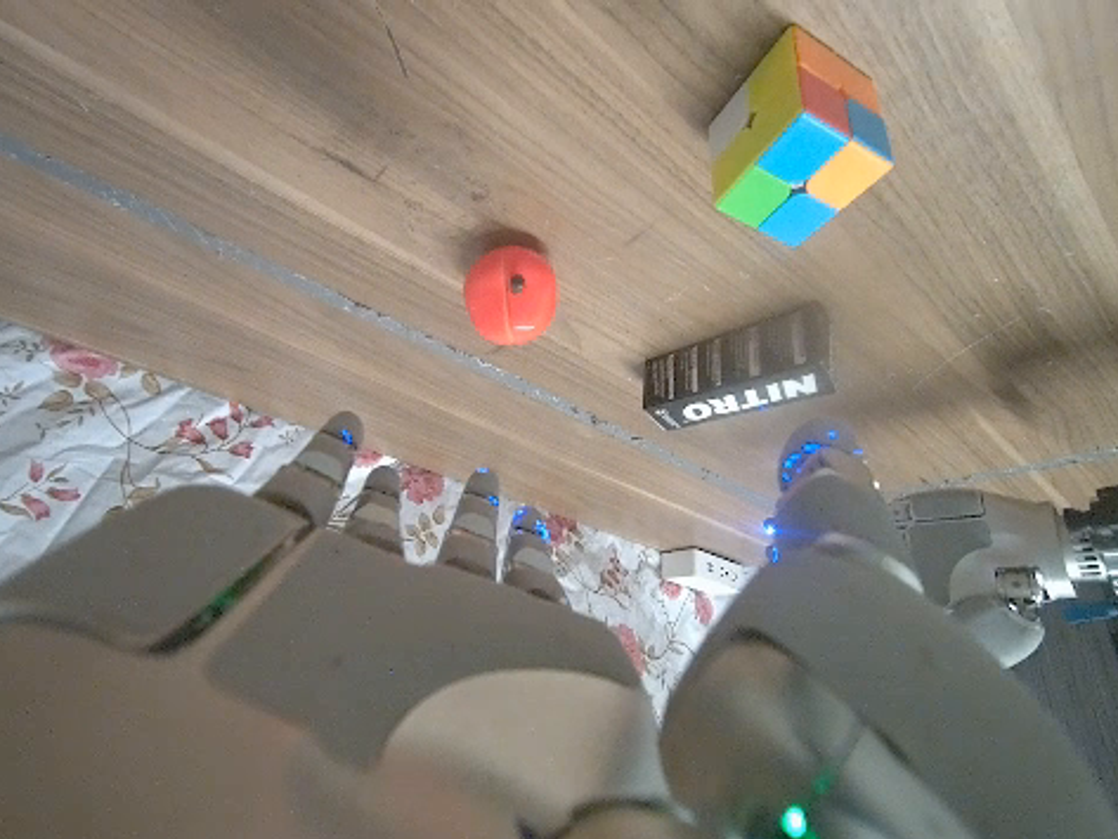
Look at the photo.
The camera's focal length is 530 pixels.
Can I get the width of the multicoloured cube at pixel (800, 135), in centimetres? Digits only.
6.6
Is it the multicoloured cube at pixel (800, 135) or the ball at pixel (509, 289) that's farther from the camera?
ball
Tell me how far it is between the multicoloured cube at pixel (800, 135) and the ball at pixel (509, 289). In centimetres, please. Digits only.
16.0
